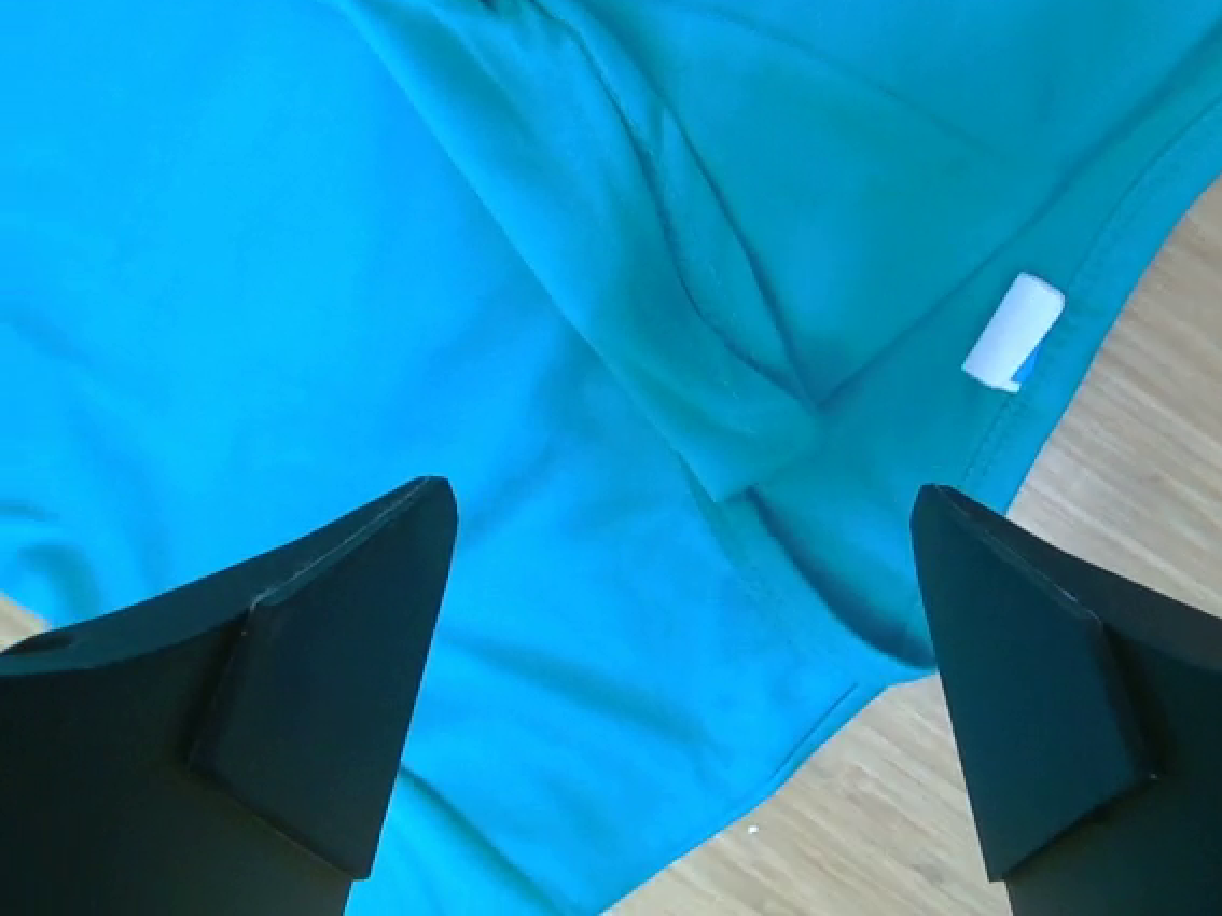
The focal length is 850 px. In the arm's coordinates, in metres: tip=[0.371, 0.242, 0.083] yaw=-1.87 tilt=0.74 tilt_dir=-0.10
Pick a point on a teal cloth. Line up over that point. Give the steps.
Teal cloth: at (615, 205)
Going straight down, the gripper lands at: (721, 439)
Gap right in the picture ≈ -0.025 m
Gap up in the picture ≈ 0.054 m
Picture right, in the arm's axes = (cos(yaw), sin(yaw)) = (cos(-1.87), sin(-1.87)) = (-0.295, -0.956)
Picture up, in the arm's axes = (-sin(yaw), cos(yaw)) = (0.956, -0.295)
Move = gap right × picture right + gap up × picture up = -0.025 × (-0.295, -0.956) + 0.054 × (0.956, -0.295) = (0.059, 0.008) m
Goal = tip + move = (0.371, 0.242) + (0.059, 0.008) = (0.430, 0.250) m
Length of the move = √(0.059² + 0.008²) = 0.060 m
Lined up before the move (within 0.02 m)? 0.060 ≥ 0.02, so no
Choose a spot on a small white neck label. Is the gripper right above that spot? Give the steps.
Small white neck label: at (1026, 313)
Going straight down, the gripper lands at: (721, 439)
Gap right in the picture ≈ 0.070 m
Gap up in the picture ≈ 0.031 m
Picture right, in the arm's axes = (cos(yaw), sin(yaw)) = (cos(-1.87), sin(-1.87)) = (-0.295, -0.956)
Picture up, in the arm's axes = (-sin(yaw), cos(yaw)) = (0.956, -0.295)
Move = gap right × picture right + gap up × picture up = 0.070 × (-0.295, -0.956) + 0.031 × (0.956, -0.295) = (0.009, -0.076) m
Goal = tip + move = (0.371, 0.242) + (0.009, -0.076) = (0.380, 0.166) m
Length of the move = √(0.009² + (-0.076)²) = 0.077 m
Lined up (within 0.02 m)? 0.077 ≥ 0.02, so no
